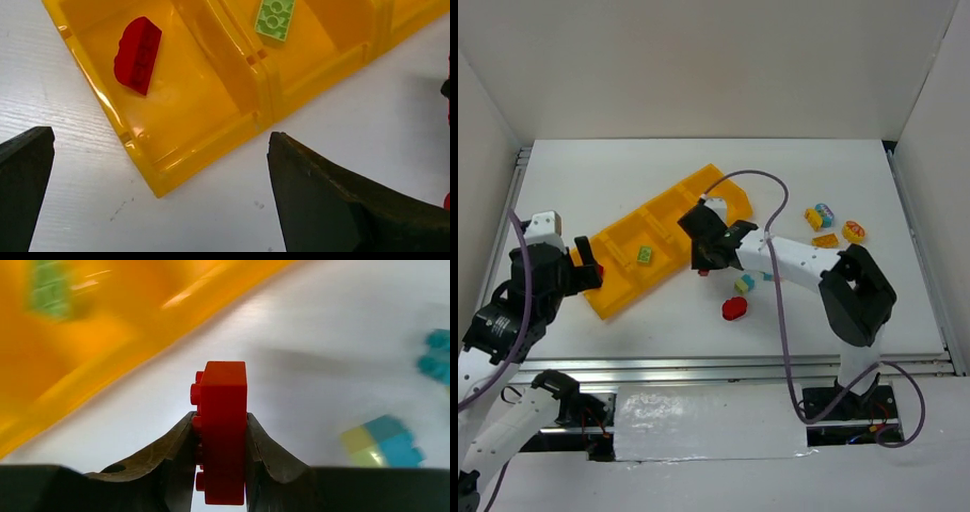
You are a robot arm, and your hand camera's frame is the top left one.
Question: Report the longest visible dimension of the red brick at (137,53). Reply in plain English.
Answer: I'd guess 63 mm.

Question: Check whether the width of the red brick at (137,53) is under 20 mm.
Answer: no

